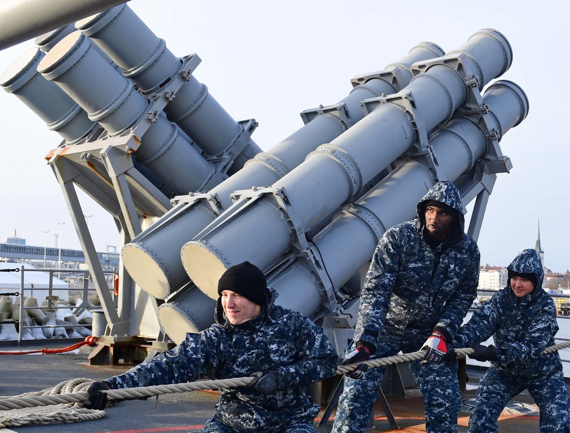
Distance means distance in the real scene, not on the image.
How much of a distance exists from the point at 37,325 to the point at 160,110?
18.9ft

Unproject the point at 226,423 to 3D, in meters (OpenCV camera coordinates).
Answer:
(-0.30, 1.04, 3.39)

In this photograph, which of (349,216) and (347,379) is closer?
(347,379)

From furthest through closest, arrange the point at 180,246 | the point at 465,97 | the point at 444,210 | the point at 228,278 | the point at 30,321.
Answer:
1. the point at 30,321
2. the point at 465,97
3. the point at 180,246
4. the point at 444,210
5. the point at 228,278

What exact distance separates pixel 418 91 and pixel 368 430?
425cm

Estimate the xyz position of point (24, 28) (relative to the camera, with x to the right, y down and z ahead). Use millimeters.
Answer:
(-912, -660, 2350)

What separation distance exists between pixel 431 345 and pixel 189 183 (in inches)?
228

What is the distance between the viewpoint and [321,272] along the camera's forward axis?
7016 mm

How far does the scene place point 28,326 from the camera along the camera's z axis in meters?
11.4

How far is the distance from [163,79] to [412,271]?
580 cm

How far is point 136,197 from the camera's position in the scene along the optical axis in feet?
30.0

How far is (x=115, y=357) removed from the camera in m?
9.23

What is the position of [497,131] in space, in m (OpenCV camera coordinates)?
(2.90, -1.17, 9.17)

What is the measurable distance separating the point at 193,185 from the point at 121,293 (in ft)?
5.94

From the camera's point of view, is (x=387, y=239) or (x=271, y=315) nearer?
(x=271, y=315)

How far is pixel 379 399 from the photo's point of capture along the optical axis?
6184 mm

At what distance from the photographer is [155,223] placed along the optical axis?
7504mm

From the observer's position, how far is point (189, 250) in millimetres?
6559

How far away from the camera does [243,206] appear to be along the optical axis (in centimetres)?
677

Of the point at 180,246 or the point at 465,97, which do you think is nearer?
the point at 180,246

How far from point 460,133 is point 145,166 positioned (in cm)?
428

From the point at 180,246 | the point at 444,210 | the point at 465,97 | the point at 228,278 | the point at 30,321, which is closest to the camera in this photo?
the point at 228,278

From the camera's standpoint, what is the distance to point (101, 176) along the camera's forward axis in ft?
29.8
